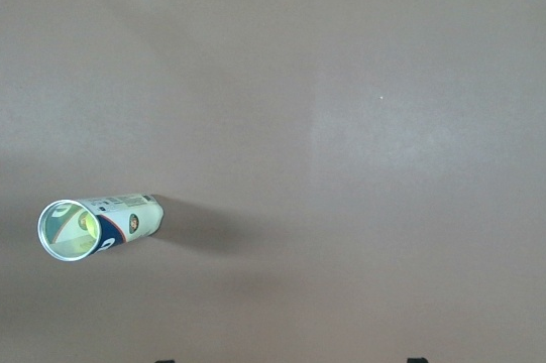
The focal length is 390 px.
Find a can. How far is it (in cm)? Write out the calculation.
Position in the image: (81, 227)
Edges: (38, 232), (159, 222)
Apparent span = √((159 − 38)² + (232 − 222)²) = 121 px
True span ≈ 17.9 cm
Depth = focal length × true span ÷ apparent span = 390 × 17.9 ÷ 121 = 57.7 cm
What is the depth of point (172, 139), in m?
0.657
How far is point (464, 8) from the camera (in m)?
0.621
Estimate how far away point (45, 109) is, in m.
0.654
